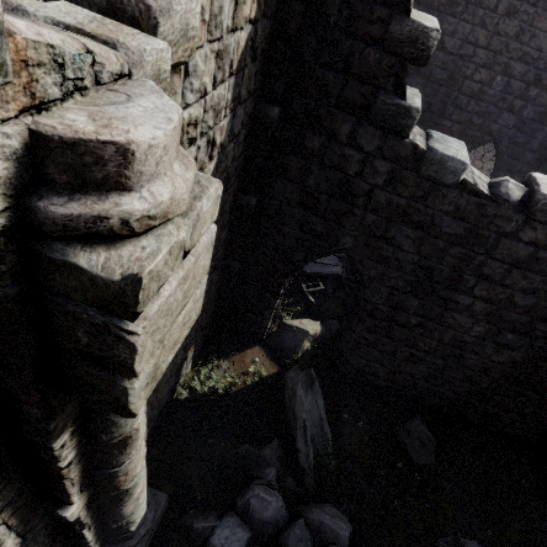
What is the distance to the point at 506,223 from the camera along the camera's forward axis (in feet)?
20.5

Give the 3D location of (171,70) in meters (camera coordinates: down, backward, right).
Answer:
(-1.52, -2.96, -0.76)

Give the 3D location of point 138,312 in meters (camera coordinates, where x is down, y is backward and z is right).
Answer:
(0.17, -1.81, -0.61)

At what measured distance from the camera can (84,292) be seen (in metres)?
1.77

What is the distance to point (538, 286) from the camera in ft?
22.4

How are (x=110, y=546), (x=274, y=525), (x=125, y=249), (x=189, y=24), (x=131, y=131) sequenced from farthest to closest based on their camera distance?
1. (x=274, y=525)
2. (x=110, y=546)
3. (x=189, y=24)
4. (x=125, y=249)
5. (x=131, y=131)

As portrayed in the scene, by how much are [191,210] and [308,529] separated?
281 inches

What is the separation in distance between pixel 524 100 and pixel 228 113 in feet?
42.0

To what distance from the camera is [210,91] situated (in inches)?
152

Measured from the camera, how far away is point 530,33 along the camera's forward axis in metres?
11.7

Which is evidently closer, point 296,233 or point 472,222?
point 472,222

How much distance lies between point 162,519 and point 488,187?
304 inches

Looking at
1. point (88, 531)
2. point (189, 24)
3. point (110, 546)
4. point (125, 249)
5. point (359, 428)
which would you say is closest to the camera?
point (125, 249)

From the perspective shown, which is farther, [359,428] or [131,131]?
[359,428]

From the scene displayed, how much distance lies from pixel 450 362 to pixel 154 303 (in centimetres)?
827

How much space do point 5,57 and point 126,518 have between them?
214 inches

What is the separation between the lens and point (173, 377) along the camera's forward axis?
296 inches

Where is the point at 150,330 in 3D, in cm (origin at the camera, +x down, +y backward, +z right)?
(29, -204, -62)

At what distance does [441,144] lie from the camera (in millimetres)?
5999

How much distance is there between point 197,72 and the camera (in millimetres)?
3405

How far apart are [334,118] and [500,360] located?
242 inches

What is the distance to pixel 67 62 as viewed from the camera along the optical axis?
1.52 meters

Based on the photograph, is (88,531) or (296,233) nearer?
(88,531)
